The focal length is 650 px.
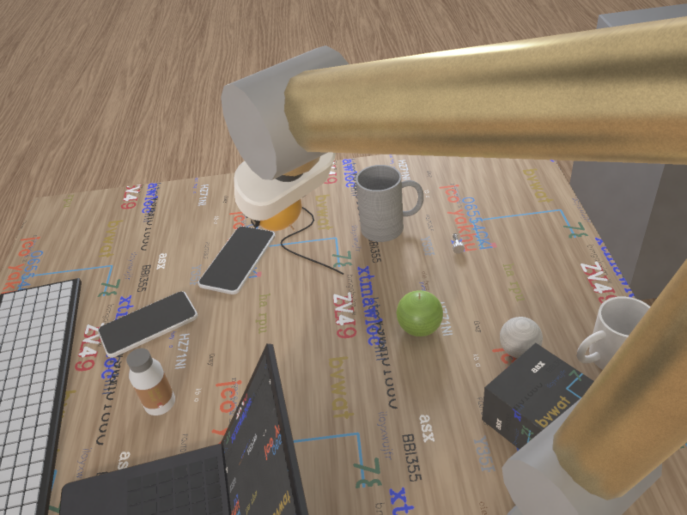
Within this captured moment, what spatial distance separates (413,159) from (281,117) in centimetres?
76.4

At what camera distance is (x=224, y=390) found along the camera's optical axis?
90.1 centimetres

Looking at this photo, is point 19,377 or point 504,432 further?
point 19,377

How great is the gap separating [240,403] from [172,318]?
0.28 meters

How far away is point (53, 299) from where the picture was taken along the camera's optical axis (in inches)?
41.30

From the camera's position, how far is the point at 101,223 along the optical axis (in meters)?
1.22

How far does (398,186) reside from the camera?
104.2 centimetres

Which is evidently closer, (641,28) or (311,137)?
(641,28)

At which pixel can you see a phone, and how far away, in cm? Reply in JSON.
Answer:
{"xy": [236, 260], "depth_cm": 108.9}

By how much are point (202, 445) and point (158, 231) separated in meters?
0.47

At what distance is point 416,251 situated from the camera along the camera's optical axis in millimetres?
1074

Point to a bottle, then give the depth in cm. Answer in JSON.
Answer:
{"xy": [149, 382], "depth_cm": 83.6}

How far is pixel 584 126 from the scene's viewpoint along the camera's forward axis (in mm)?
325

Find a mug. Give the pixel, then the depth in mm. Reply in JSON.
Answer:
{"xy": [383, 203], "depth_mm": 1047}

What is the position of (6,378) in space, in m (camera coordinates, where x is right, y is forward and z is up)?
(-0.487, 0.937, -0.174)

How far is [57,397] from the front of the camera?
0.90 metres

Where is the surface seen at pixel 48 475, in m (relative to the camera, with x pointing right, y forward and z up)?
(-0.369, 0.812, -0.274)

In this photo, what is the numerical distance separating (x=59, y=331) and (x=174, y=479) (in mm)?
341

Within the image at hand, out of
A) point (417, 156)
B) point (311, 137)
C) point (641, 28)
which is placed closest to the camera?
point (641, 28)

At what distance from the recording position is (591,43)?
0.33 metres
